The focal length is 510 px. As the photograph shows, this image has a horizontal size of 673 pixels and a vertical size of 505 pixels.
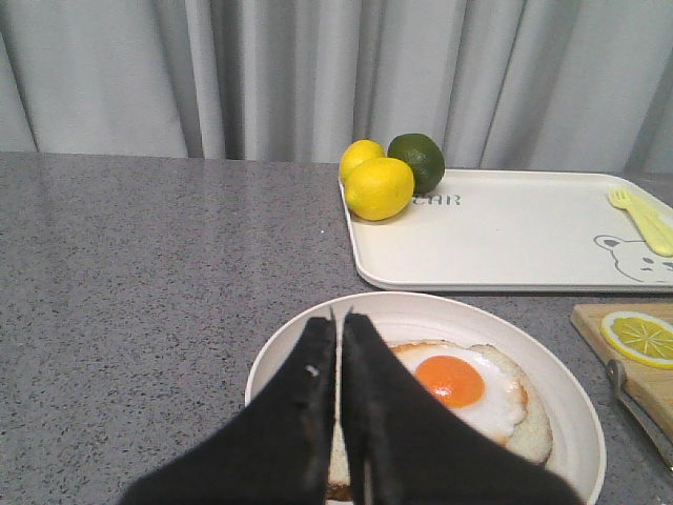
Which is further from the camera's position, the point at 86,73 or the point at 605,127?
the point at 605,127

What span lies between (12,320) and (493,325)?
1.150 ft

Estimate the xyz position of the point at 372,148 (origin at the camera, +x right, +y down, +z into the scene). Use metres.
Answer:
(0.041, -0.093, 0.596)

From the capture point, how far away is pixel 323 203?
0.589 m

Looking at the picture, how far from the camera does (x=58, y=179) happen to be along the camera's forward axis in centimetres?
61.2

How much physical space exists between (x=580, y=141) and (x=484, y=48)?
0.225 metres

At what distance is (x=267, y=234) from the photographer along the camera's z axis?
518mm

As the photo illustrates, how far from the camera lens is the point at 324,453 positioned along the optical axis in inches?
2.84

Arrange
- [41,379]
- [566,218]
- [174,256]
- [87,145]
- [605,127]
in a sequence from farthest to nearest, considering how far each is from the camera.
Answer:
[605,127]
[87,145]
[566,218]
[174,256]
[41,379]

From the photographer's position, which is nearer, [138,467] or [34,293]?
[138,467]

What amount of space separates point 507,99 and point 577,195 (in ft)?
0.517

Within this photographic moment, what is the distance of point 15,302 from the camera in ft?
1.314

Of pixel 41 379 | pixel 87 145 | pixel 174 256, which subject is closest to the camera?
pixel 41 379

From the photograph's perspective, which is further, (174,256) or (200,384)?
(174,256)

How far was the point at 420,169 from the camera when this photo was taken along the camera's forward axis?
0.584 metres

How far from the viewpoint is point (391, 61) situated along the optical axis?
0.682m

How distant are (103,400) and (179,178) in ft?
1.181

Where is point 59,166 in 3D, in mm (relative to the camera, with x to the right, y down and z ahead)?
(-344, -77, 644)

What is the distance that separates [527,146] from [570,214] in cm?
21.0

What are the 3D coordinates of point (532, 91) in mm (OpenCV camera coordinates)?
(267, -189, 710)

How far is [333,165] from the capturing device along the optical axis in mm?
704

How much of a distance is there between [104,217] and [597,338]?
46.5cm

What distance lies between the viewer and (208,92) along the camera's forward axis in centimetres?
67.5
